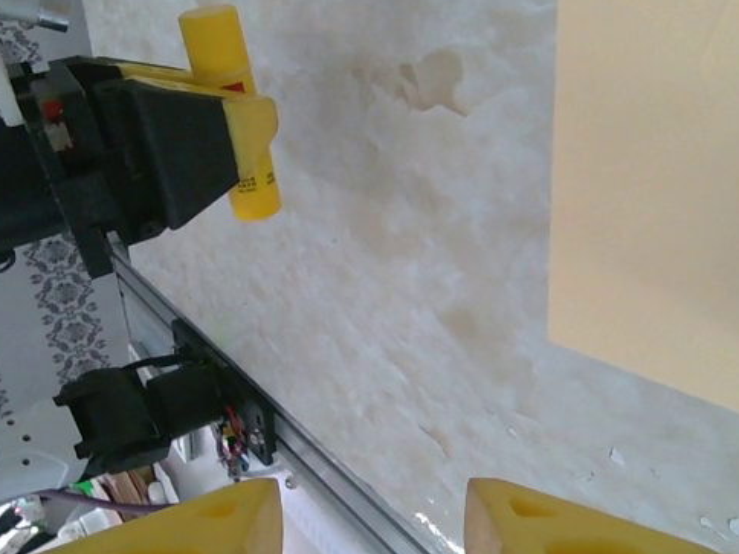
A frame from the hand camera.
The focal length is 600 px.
- distance camera to the point at (80, 412) (centimeters): 49.5
- the point at (403, 293) depth estimate (centimeters): 32.4
- which farther the point at (687, 406) vs the point at (371, 157): point at (371, 157)
- closer: the point at (216, 278) or the point at (664, 205): point at (664, 205)
- the point at (716, 179) z distance from camera (centimeters): 18.2
- straight-line distance the point at (80, 412) to the point at (403, 293) (centimeters): 32.7
- 3D dist the point at (216, 278) to the point at (687, 406) (centimeters): 41.0
- real distance the point at (716, 179) to the point at (664, 205) (centimeters): 1.8
